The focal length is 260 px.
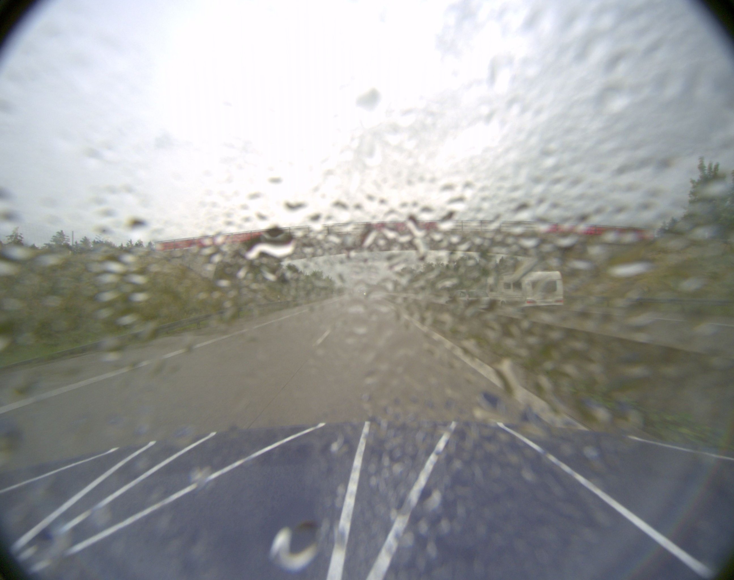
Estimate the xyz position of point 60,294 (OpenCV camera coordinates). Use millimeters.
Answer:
(-13742, 48, 11492)

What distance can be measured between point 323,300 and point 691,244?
1710 inches

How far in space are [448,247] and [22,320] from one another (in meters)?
29.6

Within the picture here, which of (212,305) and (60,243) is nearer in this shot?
(212,305)

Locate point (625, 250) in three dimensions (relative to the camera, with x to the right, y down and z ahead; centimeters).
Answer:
(2679, -444, 2681)

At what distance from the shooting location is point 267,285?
138 feet

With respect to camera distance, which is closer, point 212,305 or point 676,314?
point 676,314

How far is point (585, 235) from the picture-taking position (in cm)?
2667

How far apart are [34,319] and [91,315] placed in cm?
210

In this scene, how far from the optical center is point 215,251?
86.3ft

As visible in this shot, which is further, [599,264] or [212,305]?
[599,264]

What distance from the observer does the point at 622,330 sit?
31.1 ft

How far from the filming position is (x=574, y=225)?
26692mm

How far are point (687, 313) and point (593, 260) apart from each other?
16433 millimetres

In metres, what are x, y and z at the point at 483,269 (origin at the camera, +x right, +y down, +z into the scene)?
(20.54, -4.25, 46.09)

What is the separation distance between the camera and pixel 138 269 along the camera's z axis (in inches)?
742

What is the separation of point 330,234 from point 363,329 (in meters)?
18.1

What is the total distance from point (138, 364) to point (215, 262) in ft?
75.6

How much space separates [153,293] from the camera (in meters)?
16.9

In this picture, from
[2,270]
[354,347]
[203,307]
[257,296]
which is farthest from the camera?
[257,296]

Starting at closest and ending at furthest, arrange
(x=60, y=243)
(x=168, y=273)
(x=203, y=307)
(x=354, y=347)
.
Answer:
(x=354, y=347)
(x=203, y=307)
(x=168, y=273)
(x=60, y=243)

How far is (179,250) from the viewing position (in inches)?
1033

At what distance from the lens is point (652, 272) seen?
2064cm
